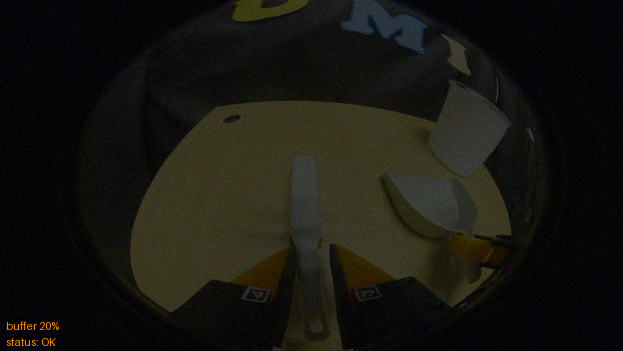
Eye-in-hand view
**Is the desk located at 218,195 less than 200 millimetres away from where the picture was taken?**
No

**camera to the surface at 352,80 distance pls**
Maybe 439 millimetres.

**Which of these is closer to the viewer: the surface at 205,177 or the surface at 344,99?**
It looks like the surface at 205,177 is nearer.

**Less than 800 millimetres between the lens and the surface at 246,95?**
Yes

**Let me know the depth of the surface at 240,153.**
That's 312 millimetres.

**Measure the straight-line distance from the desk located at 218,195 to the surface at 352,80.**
Around 571 millimetres.

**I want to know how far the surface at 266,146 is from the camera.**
About 330 millimetres from the camera.

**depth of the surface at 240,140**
Close to 345 millimetres.

